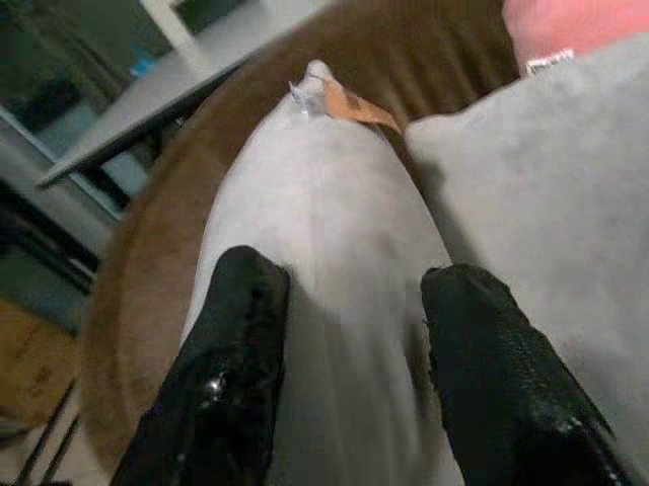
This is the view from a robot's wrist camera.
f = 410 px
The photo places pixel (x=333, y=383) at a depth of 8.2 cm.
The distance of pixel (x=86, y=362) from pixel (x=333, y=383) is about 41.1 cm.
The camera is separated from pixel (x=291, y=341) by 8.9 cm.
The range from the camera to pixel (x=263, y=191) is 14.4 cm.
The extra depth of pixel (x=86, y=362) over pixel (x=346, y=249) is 29.9 cm.
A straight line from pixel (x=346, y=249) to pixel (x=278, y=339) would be 3.8 cm long.
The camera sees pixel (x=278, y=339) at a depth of 7.6 cm.
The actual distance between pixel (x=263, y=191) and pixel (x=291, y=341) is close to 6.9 cm.
